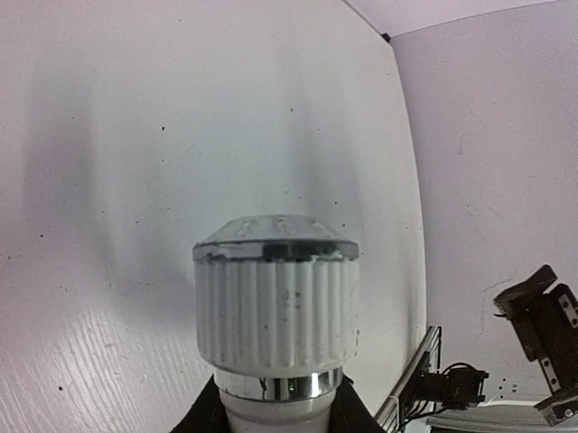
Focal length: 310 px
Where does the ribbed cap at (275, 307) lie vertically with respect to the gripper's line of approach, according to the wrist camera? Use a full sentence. In the wrist view, the vertical jog that puts the tool tip in line with the ribbed cap at (275, 307) is 4.6cm up.
